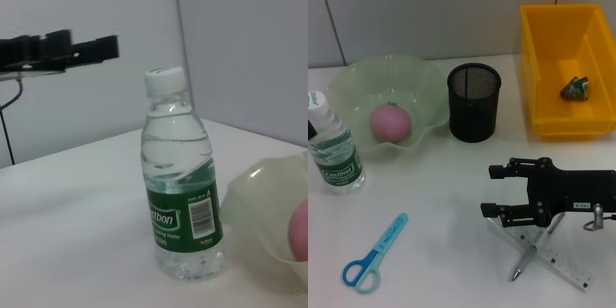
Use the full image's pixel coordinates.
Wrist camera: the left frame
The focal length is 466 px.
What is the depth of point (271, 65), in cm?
65.6
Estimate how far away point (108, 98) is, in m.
0.85
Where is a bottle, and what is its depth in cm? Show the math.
Location: (180, 185)
Endpoints: (161, 68), (196, 279)
Span in pixels = sqrt((196 - 161)**2 + (279 - 68)**2) = 214 px
Actual span ~ 17.7 cm
Distance from the camera = focal length * actual span / span in pixels = 466 * 17.7 / 214 = 38.5 cm
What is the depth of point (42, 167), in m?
0.76
